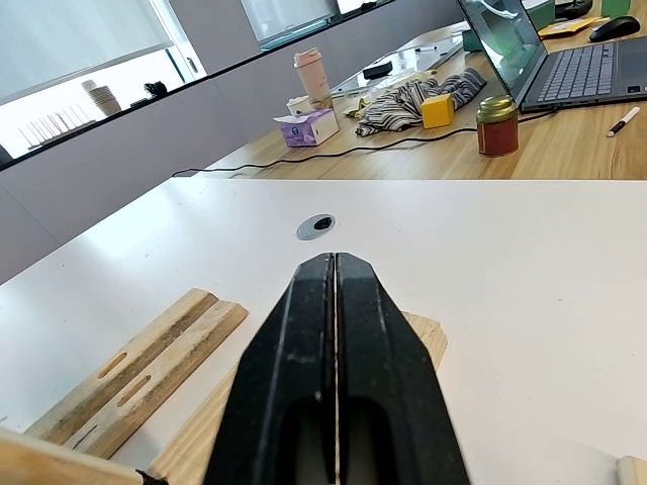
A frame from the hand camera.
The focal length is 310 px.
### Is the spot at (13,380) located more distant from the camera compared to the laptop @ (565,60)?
no

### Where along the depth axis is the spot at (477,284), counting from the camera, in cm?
26.6 cm

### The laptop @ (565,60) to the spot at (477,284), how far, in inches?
24.9 in

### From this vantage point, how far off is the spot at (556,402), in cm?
17.9 cm

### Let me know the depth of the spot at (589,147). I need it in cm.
37.6 cm

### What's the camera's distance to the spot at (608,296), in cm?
21.8 cm

